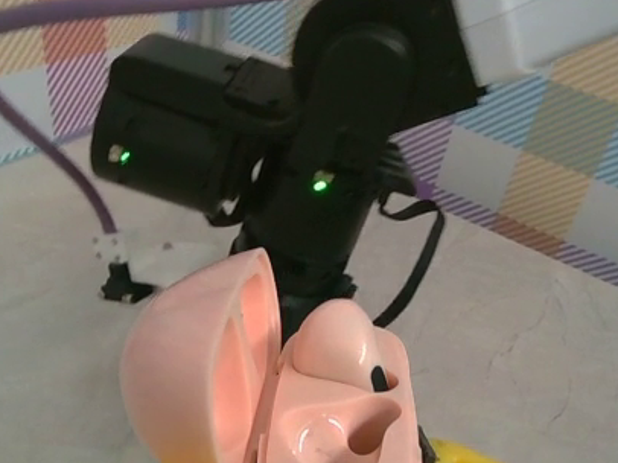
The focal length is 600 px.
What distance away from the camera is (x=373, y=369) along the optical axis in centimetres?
8.8

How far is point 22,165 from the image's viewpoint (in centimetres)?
65.0

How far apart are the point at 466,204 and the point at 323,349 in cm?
72.0

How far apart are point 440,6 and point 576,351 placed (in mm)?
427

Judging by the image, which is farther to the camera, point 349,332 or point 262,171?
point 262,171

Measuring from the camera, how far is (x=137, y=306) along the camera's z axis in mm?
493

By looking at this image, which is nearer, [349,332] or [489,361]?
[349,332]

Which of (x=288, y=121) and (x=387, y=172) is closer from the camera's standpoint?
(x=288, y=121)

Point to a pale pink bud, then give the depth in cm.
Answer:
[347,340], 8.7 cm

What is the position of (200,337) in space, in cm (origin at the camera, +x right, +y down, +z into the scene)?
(-1.2, 1.2, 6.8)

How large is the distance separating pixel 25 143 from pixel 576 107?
62.5 cm

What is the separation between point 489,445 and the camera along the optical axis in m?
0.43

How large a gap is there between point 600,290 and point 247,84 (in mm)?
513

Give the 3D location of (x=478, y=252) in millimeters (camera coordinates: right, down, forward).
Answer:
(186, 23, 647)

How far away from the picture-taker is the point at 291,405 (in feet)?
0.26

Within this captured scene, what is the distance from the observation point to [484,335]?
53.2 cm

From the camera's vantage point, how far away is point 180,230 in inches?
23.45

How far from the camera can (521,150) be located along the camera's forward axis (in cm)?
71.0
